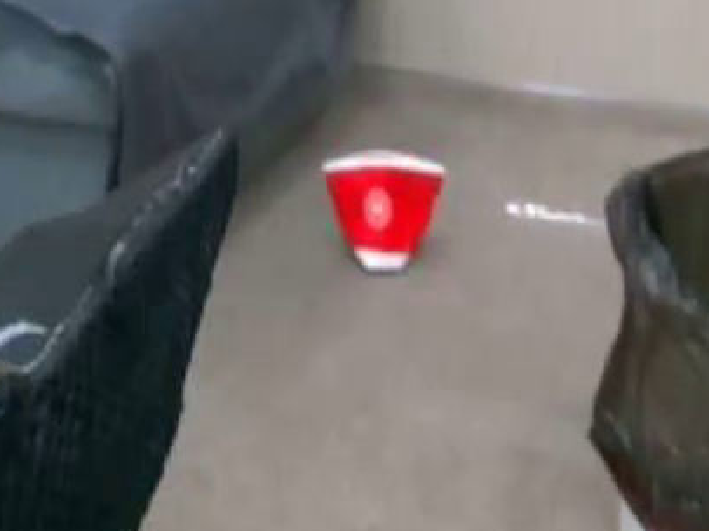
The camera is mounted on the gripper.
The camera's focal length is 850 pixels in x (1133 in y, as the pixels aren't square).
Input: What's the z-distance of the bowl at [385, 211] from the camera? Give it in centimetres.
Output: 106.0 centimetres
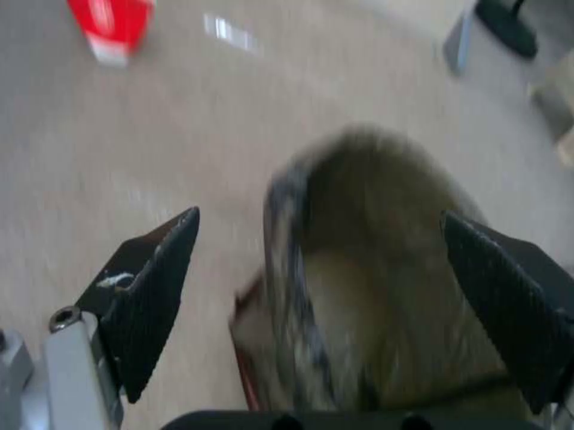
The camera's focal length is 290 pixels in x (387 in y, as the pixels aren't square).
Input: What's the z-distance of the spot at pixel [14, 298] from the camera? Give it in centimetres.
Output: 32.2 centimetres
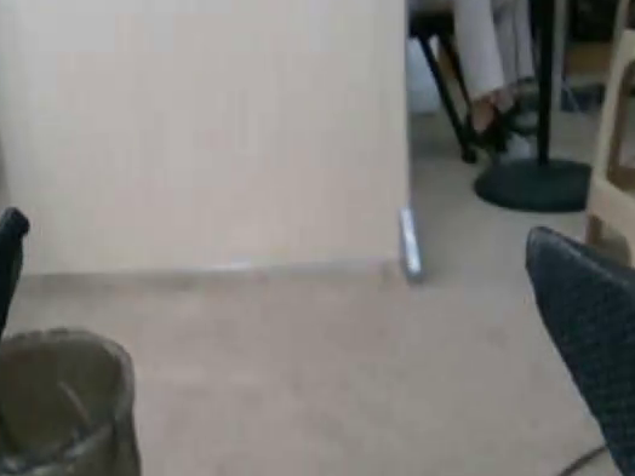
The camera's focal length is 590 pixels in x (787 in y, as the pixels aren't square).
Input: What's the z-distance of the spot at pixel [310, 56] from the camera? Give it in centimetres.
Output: 145.3 centimetres
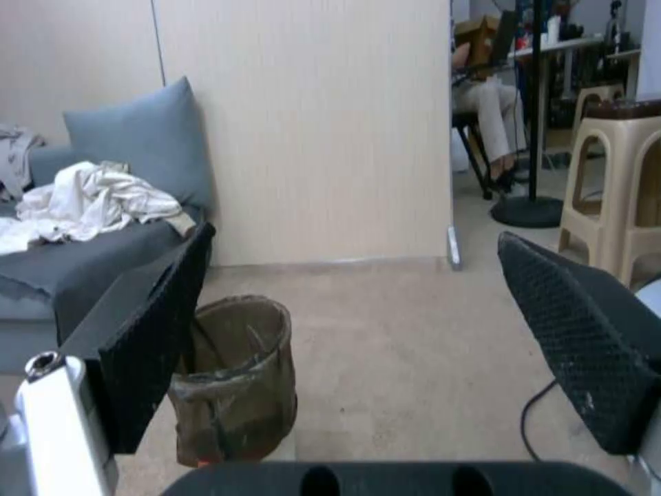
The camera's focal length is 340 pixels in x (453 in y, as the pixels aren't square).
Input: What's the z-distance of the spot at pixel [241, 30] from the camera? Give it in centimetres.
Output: 142.2 centimetres
